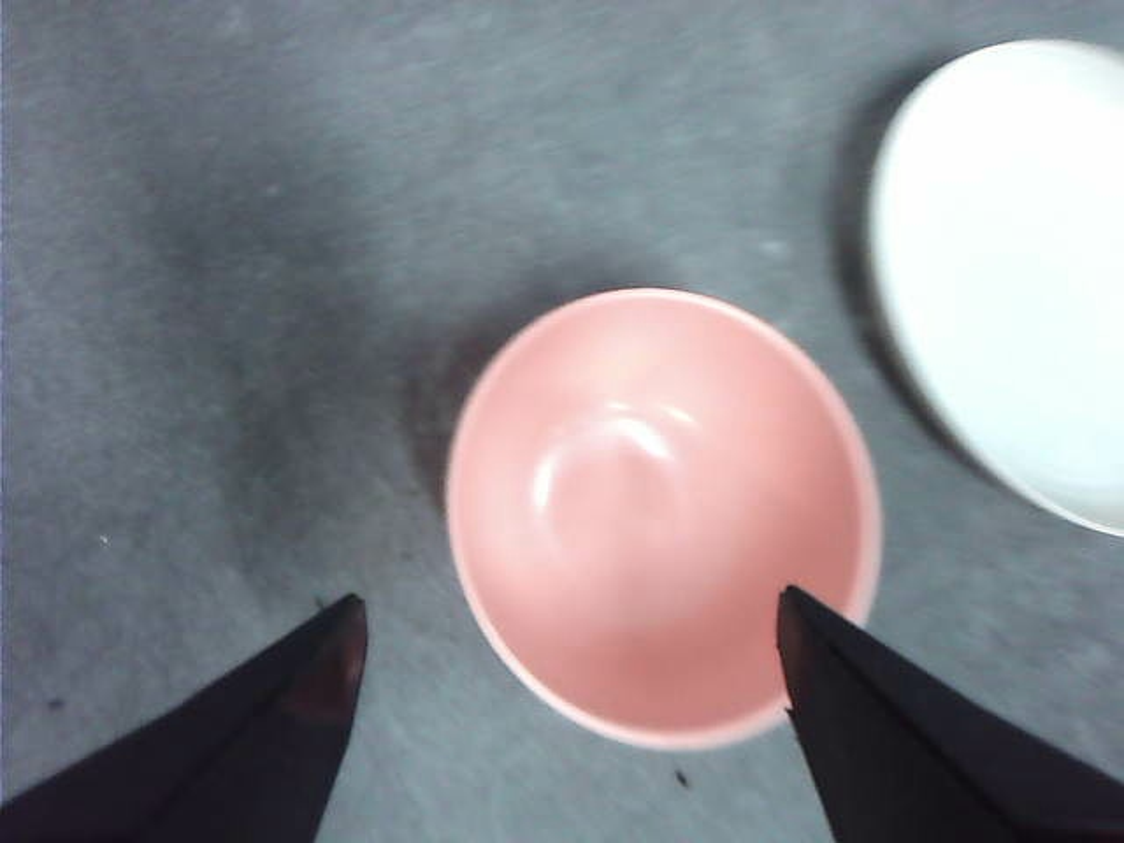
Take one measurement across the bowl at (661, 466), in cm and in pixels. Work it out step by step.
Real size ~ 12.1 cm
Edges: (519, 677), (797, 348)
Apparent size = sqrt((797 - 519)**2 + (677 - 348)**2) = 431 px
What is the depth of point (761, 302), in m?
0.300
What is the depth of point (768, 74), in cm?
32.4
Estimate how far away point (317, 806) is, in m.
0.105
